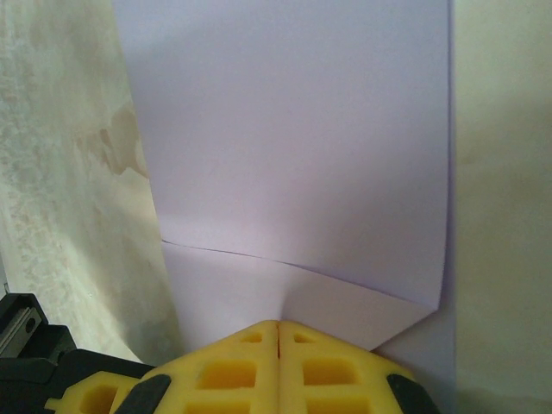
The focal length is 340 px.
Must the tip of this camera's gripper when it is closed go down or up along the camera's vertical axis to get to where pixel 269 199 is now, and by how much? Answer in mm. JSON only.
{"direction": "up", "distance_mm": 38}

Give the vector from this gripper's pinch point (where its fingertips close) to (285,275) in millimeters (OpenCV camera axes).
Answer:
(2, -18, -5)

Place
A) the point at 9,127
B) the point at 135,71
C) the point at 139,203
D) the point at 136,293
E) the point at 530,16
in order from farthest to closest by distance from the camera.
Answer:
the point at 9,127, the point at 136,293, the point at 139,203, the point at 135,71, the point at 530,16

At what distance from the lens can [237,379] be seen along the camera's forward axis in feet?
0.24

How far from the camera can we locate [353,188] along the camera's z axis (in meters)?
0.07

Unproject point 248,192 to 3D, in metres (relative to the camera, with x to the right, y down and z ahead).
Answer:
(-0.007, -0.005, 0.092)

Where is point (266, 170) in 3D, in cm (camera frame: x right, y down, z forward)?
(-0.2, -1.0, 8.6)

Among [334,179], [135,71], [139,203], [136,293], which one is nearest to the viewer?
[334,179]

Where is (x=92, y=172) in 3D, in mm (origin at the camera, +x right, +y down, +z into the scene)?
(-95, -20, 174)

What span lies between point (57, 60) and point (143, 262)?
0.12m

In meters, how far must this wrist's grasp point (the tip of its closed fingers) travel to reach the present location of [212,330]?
0.04

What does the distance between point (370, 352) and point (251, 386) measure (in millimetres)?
27

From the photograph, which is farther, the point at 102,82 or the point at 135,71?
the point at 102,82

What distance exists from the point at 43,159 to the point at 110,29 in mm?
153

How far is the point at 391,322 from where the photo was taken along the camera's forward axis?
0.07m

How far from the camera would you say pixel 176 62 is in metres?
0.10

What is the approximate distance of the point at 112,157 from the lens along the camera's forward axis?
152 mm

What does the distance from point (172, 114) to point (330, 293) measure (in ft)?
0.25

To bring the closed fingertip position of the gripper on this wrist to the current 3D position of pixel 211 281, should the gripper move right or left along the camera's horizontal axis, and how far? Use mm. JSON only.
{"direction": "left", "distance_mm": 22}

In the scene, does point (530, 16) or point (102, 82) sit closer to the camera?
point (530, 16)

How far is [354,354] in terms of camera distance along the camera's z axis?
0.235 feet

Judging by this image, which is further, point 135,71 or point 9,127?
point 9,127

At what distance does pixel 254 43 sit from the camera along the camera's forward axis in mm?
80

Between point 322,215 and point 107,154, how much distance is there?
0.399 feet

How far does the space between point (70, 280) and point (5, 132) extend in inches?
6.73

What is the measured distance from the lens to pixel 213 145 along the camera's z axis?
9.9cm

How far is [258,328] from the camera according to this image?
0.277 feet
